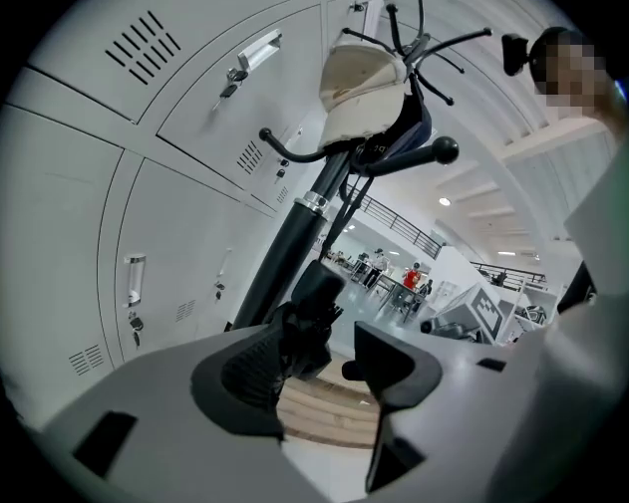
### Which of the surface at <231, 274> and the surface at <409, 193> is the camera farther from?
the surface at <409, 193>

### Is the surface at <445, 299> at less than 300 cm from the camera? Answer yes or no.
no

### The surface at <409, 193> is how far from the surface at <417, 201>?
49 cm

